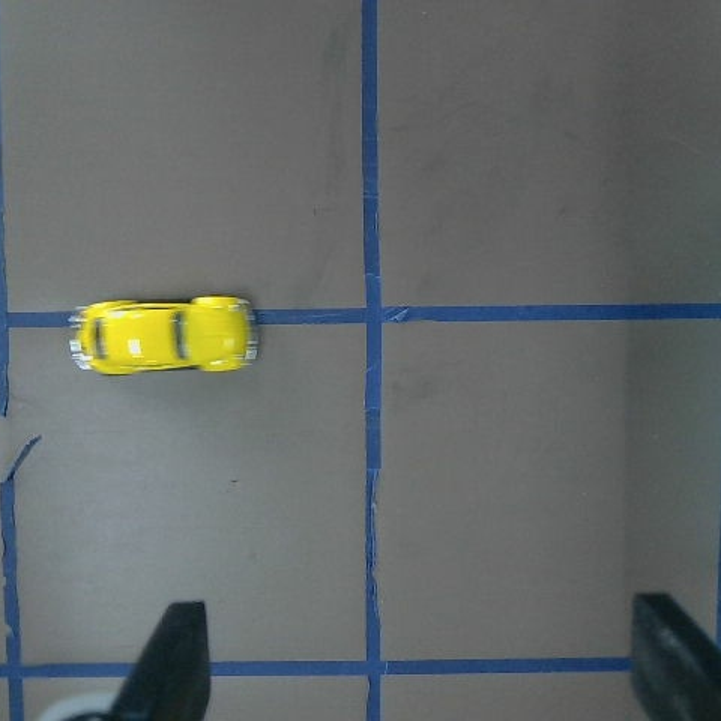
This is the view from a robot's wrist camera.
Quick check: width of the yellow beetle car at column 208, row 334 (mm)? 41 mm
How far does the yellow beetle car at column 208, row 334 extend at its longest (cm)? 12.2 cm
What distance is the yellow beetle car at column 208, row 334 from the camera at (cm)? 43.1 cm
